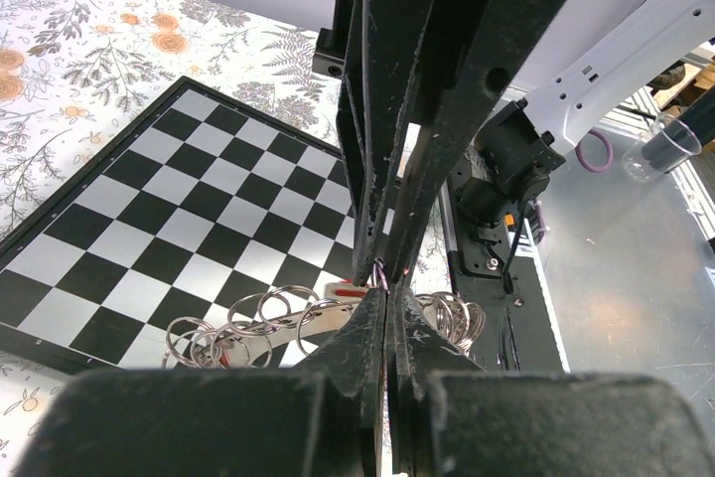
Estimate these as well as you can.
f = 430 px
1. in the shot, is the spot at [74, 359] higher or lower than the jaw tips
lower
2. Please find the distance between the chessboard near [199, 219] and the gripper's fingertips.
about 30.3 cm
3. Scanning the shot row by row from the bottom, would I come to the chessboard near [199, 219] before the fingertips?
no
